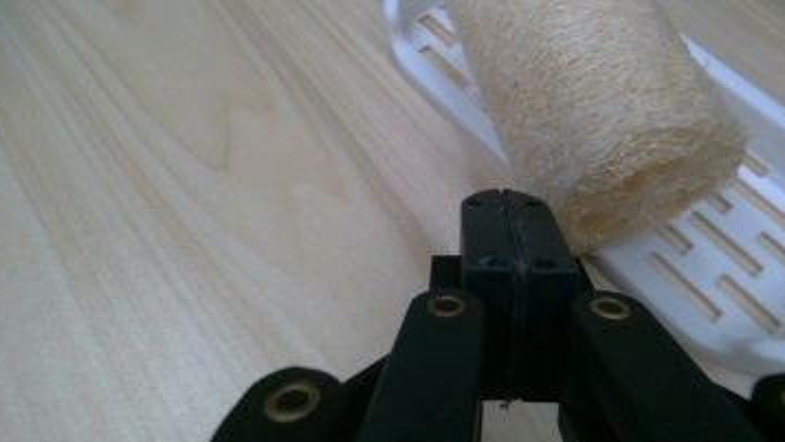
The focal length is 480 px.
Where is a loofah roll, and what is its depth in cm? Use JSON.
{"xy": [623, 137], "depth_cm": 9.6}
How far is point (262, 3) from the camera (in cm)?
17.1
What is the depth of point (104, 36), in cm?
16.5
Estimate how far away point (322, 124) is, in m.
0.15
